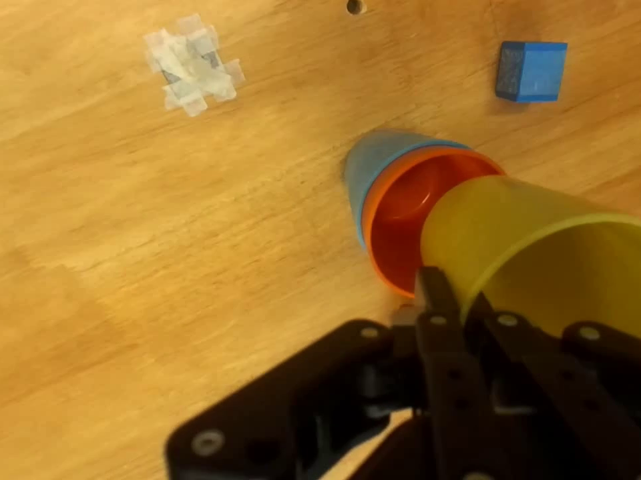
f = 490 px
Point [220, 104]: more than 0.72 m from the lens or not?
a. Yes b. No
b
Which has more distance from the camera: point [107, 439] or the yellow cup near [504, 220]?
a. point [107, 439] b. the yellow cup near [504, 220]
a
